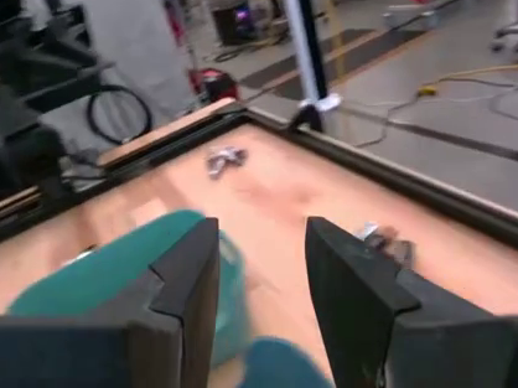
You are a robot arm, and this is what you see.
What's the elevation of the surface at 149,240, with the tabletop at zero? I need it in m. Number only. 0.065
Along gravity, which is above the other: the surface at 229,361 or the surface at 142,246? surface at 142,246
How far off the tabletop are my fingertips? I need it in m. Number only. 0.231
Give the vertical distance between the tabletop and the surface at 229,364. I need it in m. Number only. 0.000
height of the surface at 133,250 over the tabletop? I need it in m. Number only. 0.063
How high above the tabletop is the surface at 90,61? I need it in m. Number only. 0.235
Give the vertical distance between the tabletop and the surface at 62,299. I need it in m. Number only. 0.055
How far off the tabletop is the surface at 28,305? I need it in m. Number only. 0.072
